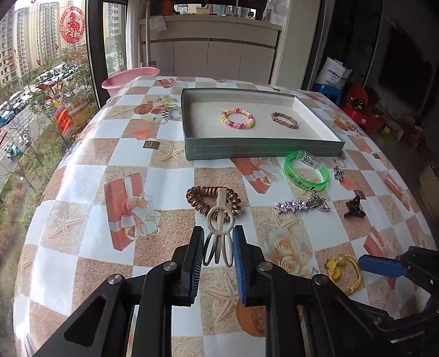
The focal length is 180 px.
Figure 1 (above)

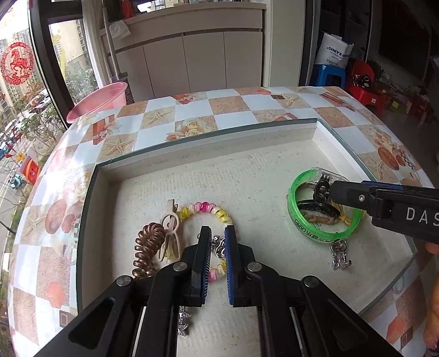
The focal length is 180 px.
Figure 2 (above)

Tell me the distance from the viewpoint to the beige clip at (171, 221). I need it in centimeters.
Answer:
14.9 centimetres
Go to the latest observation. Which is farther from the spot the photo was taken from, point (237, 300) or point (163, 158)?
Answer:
Point (163, 158)
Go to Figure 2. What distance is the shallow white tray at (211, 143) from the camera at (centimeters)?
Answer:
20.2 centimetres
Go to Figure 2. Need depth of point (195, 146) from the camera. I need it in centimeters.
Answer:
19.9 centimetres
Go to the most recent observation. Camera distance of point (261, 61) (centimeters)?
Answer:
118.0 centimetres
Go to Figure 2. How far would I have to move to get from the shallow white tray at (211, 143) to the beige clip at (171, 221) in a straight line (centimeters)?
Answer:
9.8 centimetres
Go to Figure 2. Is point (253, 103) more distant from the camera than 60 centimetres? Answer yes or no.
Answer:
No
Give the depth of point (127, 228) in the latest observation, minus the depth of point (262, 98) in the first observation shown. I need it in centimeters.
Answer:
-25.4 centimetres
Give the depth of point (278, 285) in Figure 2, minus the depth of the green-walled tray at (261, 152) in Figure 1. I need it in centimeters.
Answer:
-20.2 centimetres
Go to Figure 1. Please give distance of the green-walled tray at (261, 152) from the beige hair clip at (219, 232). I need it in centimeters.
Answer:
17.4 centimetres
